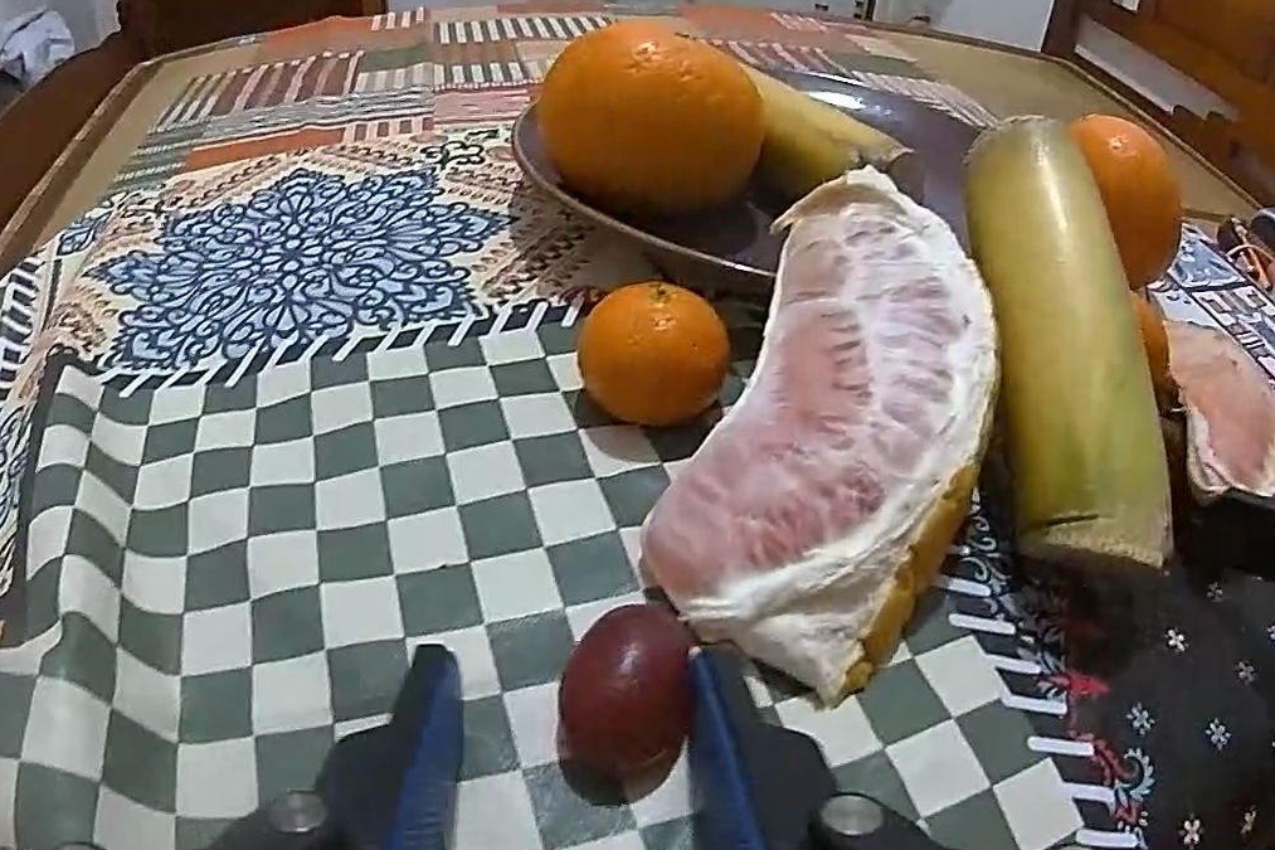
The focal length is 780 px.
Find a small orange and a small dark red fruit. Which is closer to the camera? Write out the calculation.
Small orange: at (651, 344), depth ~ 15.6 cm
Small dark red fruit: at (623, 697), depth ~ 10.9 cm
Compare the depths: 10.9 < 15.6
Closer to the camera: small dark red fruit
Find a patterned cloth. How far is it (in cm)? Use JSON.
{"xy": [273, 430], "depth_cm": 17.1}
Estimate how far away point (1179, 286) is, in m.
0.245
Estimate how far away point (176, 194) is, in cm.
27.1
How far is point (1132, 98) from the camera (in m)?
1.161
